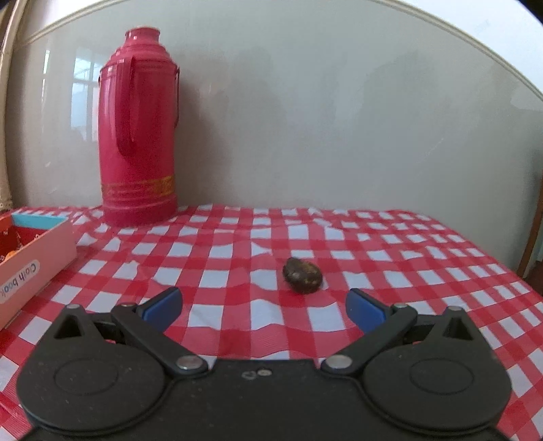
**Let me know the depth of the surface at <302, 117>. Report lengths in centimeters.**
48.2 cm

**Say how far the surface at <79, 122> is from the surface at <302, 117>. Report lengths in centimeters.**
53.4 cm

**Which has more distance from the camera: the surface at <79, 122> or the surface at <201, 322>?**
the surface at <79, 122>

